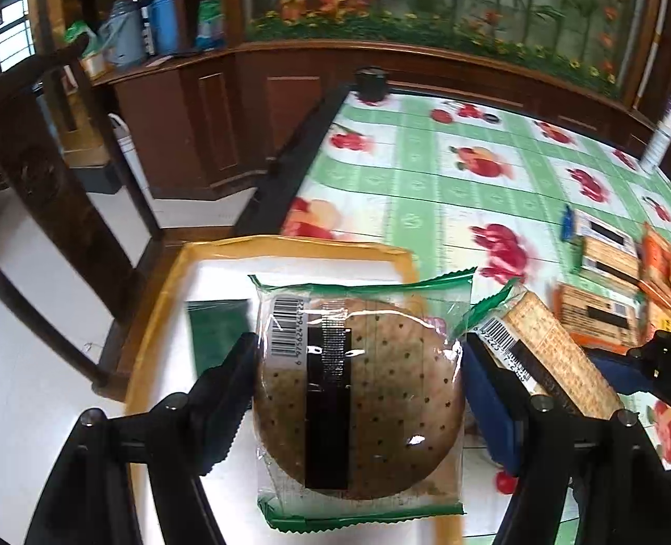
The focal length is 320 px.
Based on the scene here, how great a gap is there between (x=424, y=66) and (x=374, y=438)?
4.209ft

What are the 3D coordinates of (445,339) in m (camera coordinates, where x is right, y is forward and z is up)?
(0.038, 0.106, -0.024)

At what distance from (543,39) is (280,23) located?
1099 millimetres

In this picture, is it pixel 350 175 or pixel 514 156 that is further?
pixel 514 156

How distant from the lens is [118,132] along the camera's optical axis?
1370 mm

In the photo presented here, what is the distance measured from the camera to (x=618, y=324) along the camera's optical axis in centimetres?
21.5

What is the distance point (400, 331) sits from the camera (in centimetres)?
10.7

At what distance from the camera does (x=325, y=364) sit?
103 mm

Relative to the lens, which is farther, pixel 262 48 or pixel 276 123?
pixel 276 123

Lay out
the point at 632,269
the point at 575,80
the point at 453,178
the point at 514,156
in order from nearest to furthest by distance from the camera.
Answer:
1. the point at 632,269
2. the point at 453,178
3. the point at 514,156
4. the point at 575,80

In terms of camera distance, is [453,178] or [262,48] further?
[262,48]

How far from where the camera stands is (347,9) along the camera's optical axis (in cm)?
91.8

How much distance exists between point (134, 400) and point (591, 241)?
44.2cm

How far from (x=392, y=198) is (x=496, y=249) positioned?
13.0 cm

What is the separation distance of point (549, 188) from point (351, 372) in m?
0.44

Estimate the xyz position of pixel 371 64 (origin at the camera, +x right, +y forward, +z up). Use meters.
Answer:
(0.126, 1.043, 0.795)

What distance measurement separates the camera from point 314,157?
15.06 inches

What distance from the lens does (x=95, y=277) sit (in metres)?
0.46

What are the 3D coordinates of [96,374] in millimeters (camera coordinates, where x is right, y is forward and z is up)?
(-430, 437, -187)

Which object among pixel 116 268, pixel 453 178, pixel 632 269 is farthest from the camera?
pixel 116 268

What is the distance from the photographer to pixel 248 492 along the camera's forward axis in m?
0.16

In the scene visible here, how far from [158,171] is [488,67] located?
1595 millimetres

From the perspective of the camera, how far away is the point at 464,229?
0.32 m
